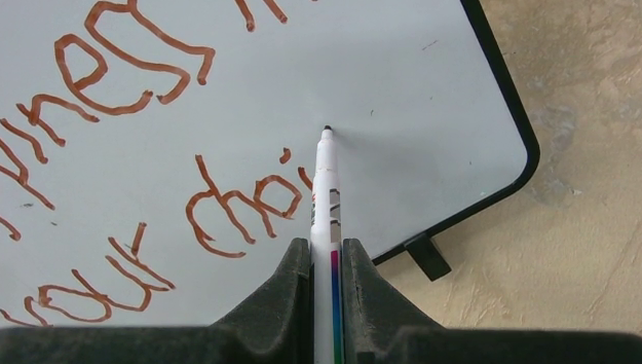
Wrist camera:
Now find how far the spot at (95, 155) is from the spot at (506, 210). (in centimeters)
Roughly 20.8 centimeters in a straight line.
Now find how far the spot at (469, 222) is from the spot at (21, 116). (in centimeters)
Roughly 22.1 centimeters in a straight line.
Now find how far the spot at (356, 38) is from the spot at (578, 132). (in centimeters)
Roughly 14.7 centimeters in a straight line.
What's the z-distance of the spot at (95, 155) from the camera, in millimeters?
Close to 192 millimeters.
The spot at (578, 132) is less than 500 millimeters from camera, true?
Yes.
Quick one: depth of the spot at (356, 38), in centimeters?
I'd say 17.1 centimeters.
